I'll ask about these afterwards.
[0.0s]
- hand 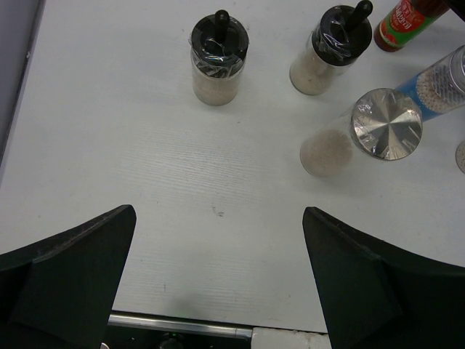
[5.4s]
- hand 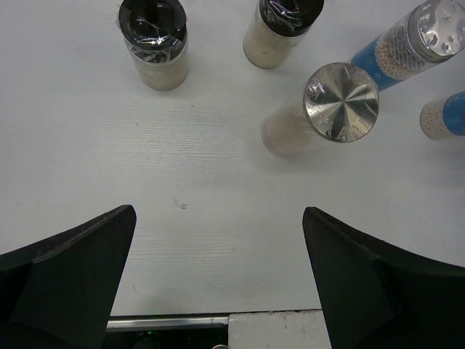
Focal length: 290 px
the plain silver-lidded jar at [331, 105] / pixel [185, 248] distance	24.0 centimetres
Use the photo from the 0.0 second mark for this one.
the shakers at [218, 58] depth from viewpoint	28.7 centimetres
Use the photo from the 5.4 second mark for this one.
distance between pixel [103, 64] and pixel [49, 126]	10.0 centimetres
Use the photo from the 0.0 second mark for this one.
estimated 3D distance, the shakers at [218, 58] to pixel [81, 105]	21.2 centimetres
